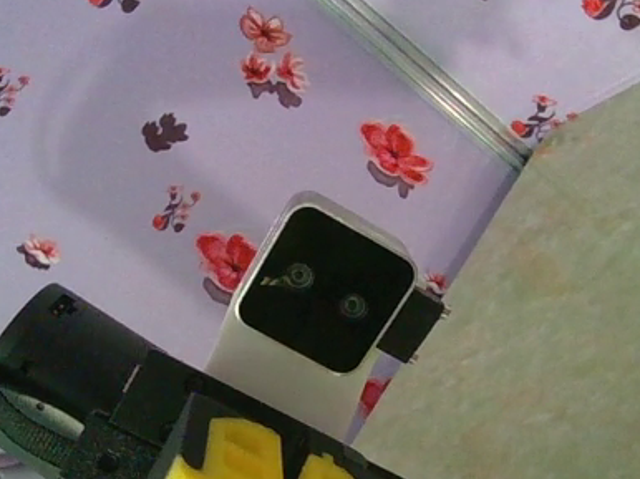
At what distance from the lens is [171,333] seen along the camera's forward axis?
2.568 ft

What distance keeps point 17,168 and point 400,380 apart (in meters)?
0.514

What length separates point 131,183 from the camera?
2.626 feet

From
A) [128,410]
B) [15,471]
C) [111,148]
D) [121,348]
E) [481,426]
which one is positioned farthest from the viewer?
[111,148]

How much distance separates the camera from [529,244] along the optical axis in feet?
2.250

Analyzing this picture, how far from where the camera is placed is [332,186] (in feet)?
2.867

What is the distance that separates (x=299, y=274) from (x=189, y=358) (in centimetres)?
63.0

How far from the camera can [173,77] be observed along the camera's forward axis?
838mm

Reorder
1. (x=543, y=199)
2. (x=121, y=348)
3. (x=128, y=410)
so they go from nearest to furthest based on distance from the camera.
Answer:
(x=128, y=410), (x=121, y=348), (x=543, y=199)

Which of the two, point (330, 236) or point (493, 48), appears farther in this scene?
point (493, 48)

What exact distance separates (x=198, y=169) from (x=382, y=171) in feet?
0.825

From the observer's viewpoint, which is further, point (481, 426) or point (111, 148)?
point (111, 148)

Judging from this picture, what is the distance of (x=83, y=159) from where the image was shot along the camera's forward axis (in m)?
0.789

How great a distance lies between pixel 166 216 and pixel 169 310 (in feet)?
0.386

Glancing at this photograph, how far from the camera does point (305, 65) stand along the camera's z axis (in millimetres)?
891

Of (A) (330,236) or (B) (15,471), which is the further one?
(B) (15,471)

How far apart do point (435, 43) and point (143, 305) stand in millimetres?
517

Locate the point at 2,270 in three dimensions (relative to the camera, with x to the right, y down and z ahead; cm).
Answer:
(-36.7, 3.7, 74.0)

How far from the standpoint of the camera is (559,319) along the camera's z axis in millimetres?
536

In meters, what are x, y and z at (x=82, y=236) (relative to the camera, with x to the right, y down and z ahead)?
(-0.285, -0.003, 0.772)

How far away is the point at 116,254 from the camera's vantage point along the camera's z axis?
78.0 cm

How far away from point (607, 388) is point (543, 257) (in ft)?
0.759

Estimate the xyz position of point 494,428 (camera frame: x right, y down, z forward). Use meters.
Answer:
(0.139, 0.151, 0.506)
